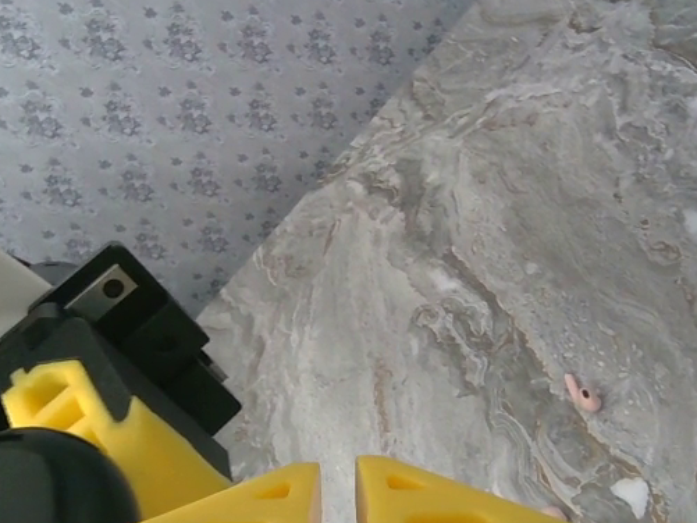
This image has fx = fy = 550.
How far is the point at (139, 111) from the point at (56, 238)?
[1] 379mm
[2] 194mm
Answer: [2] 194mm
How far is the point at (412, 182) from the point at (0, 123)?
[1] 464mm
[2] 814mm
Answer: [1] 464mm
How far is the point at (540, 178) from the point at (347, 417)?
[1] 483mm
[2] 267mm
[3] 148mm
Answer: [2] 267mm
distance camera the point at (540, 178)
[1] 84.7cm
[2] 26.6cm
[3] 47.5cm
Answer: [3] 47.5cm
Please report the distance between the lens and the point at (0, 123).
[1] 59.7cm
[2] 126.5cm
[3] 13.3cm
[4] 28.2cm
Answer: [1] 59.7cm
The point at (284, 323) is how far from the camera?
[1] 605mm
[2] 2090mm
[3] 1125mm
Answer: [1] 605mm
